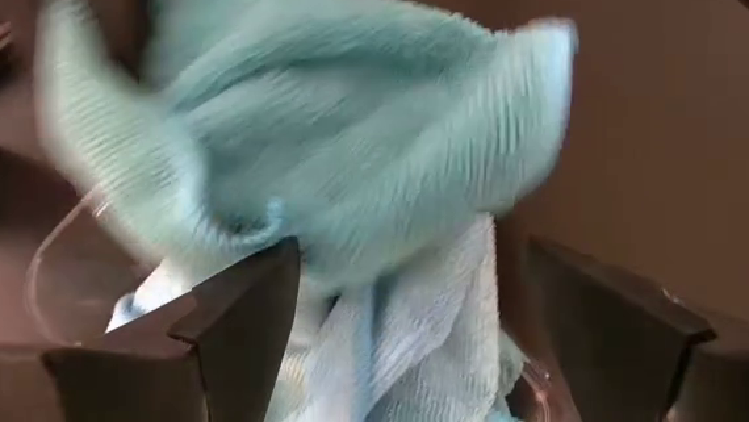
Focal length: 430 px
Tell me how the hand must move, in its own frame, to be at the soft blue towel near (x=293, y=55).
3.1cm to the left / 5.0cm up / 1.7cm forward

